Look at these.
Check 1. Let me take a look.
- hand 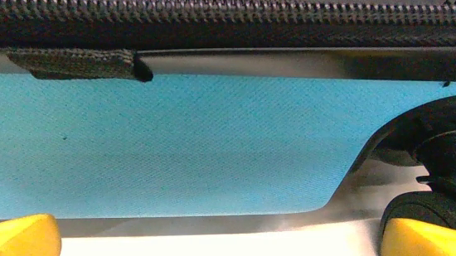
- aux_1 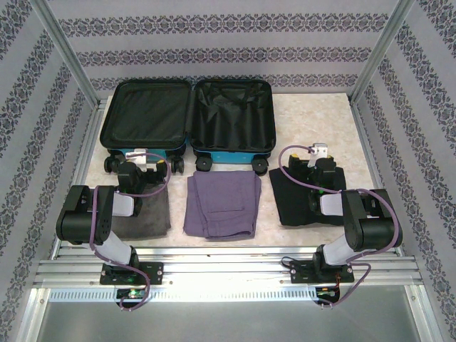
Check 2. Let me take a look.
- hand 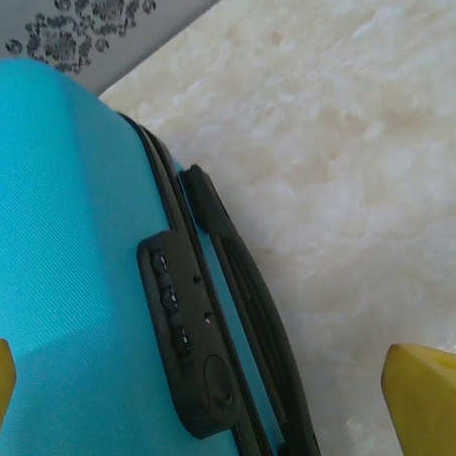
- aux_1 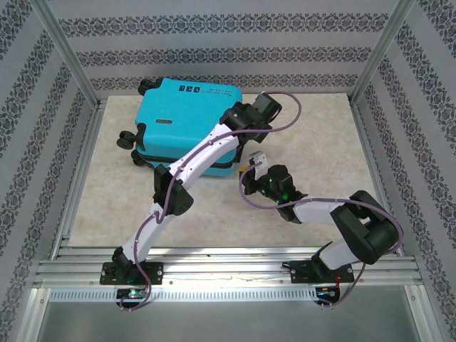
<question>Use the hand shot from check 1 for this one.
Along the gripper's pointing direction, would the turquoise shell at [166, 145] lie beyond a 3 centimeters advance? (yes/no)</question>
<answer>no</answer>
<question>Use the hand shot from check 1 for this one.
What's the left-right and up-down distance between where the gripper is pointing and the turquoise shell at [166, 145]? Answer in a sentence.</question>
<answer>The end effector points straight at the turquoise shell at [166, 145] after shifting 1.6 centimeters to the left and 2.1 centimeters up.</answer>
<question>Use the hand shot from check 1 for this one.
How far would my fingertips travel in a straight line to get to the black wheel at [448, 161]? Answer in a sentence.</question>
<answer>The distance from the fingertips to the black wheel at [448, 161] is 9.5 centimeters.</answer>
